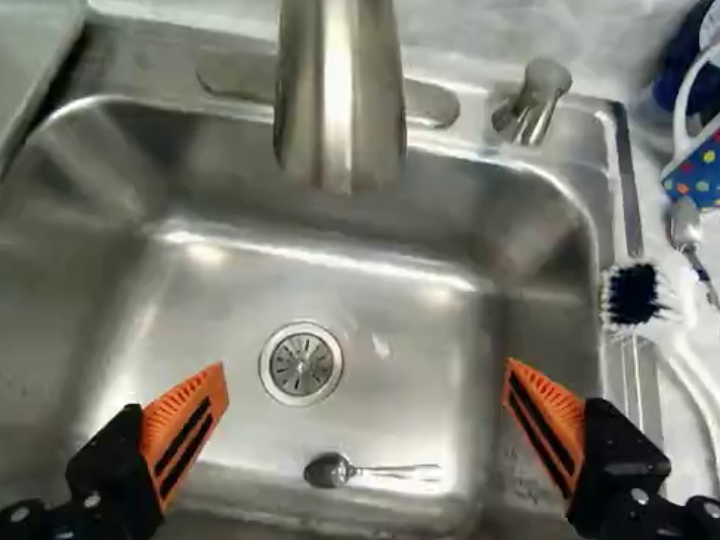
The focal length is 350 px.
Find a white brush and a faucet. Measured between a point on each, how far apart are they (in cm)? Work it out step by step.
White brush: at (704, 394), depth ~ 26.4 cm
Faucet: at (342, 85), depth ~ 11.6 cm
Gap across the image ~ 30.6 cm
Depth gap = 26.4 - 11.6 = 14.8 cm
Straight-line distance = sqrt(gap across the image**2 + depth gap**2) = sqrt(30.6**2 + 14.8**2) = 34.0 cm
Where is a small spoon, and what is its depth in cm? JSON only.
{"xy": [330, 471], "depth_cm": 42.6}
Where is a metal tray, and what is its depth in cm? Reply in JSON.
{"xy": [6, 48], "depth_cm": 34.4}
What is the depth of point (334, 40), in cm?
11.5
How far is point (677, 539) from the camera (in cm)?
10.0
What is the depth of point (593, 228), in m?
0.327
